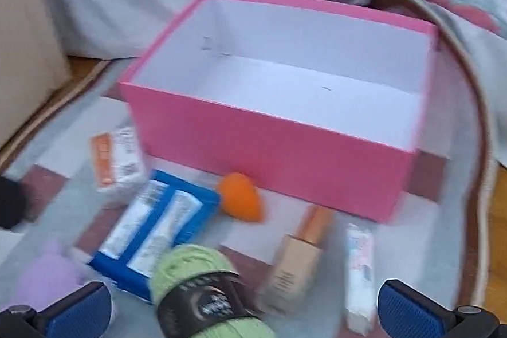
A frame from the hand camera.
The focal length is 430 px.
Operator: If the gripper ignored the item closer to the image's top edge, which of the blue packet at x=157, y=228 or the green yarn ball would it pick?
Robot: The green yarn ball.
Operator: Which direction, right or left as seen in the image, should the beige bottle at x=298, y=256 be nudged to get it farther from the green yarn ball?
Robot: Right.
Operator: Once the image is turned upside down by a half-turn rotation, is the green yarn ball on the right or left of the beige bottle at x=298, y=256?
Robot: Right.
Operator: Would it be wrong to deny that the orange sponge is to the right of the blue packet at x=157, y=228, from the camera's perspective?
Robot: Yes.
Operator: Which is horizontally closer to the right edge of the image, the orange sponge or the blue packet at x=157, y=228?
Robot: The orange sponge.
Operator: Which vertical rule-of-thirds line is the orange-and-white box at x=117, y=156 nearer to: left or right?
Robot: Left.
